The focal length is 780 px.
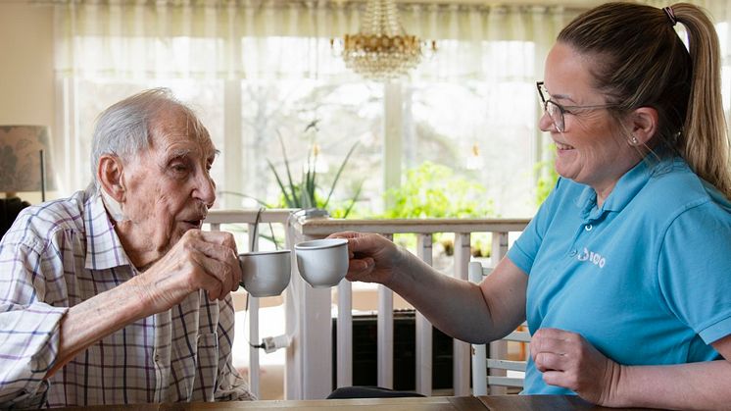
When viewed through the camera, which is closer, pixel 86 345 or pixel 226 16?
pixel 86 345

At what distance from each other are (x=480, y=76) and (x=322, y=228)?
4.84m

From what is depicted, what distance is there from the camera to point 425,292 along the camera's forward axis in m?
1.59

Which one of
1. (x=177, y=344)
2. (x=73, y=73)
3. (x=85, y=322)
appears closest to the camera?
(x=85, y=322)

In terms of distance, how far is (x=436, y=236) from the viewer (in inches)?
244

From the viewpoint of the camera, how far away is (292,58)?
6.39 meters

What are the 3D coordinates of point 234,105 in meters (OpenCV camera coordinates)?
(-1.09, -0.83, 6.52)

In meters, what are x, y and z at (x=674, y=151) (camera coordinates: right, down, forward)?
(0.50, -0.09, 1.26)

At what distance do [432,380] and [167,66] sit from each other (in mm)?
4417

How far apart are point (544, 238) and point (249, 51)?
17.1 feet

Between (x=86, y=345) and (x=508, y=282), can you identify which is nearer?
(x=86, y=345)

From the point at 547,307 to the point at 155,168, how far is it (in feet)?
2.47

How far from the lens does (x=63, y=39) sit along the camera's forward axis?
6070mm

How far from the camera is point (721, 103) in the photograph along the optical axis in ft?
4.06

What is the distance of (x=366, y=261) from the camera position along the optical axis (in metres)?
1.54

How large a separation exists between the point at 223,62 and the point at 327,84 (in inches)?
36.0

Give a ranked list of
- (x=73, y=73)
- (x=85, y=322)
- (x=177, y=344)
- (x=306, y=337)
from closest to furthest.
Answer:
(x=85, y=322), (x=177, y=344), (x=306, y=337), (x=73, y=73)

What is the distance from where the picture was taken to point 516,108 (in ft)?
22.9

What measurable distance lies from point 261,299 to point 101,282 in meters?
1.98

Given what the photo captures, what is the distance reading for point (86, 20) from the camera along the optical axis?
239 inches

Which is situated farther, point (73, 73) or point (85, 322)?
point (73, 73)

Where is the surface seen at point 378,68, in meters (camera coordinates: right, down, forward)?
(0.09, -0.90, 5.12)

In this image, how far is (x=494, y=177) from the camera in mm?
7016
